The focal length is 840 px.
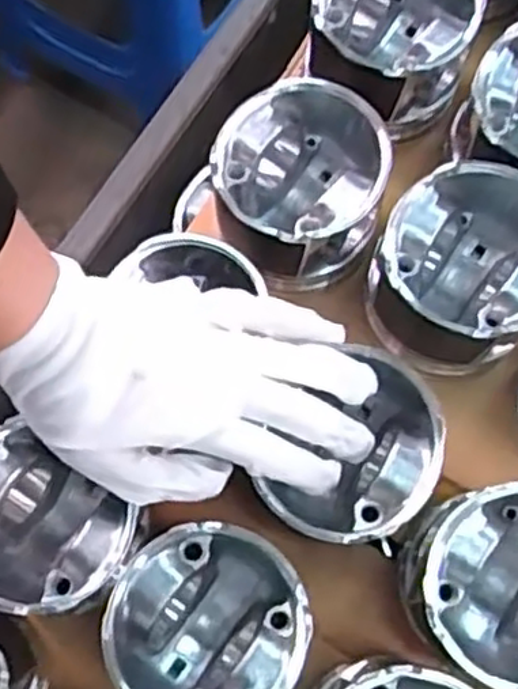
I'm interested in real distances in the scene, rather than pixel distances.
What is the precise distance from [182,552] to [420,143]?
30.4 centimetres

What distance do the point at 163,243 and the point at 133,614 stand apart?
0.19 m

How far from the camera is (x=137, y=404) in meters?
0.38

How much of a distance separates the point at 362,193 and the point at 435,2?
0.16 meters

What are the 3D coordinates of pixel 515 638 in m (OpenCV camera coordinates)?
(0.124, 0.143, 0.414)

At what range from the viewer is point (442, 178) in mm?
450

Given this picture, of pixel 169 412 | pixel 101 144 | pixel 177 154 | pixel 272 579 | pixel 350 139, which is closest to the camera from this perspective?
pixel 169 412

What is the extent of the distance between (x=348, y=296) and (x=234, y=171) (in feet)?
0.36

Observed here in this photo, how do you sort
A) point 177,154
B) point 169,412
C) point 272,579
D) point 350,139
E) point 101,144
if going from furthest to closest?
point 101,144
point 177,154
point 350,139
point 272,579
point 169,412

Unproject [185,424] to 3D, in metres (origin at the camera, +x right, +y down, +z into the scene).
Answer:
(-0.033, 0.036, 0.379)

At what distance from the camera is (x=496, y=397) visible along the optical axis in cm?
49.6

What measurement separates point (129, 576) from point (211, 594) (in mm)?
57

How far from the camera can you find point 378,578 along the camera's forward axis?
46.8cm

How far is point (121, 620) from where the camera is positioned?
0.40m

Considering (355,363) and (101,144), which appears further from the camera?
(101,144)

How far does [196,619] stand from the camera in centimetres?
42.9

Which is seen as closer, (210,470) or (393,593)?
(210,470)

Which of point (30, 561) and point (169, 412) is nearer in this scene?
point (169, 412)

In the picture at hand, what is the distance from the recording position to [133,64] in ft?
3.74

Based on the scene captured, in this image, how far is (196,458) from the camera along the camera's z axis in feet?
1.31

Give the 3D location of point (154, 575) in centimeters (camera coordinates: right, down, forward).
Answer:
(-5.0, 10.9, 39.3)

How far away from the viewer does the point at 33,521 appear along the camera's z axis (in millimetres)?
429

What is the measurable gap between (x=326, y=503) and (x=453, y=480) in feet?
0.26
